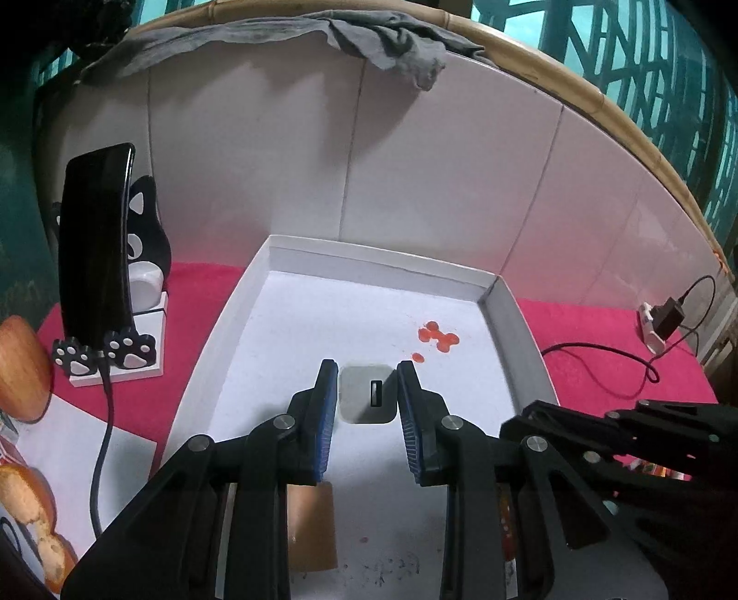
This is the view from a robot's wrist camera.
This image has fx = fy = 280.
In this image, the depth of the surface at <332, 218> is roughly 26 centimeters.
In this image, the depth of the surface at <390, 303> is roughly 28 centimeters.
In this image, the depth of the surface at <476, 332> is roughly 27 centimeters.
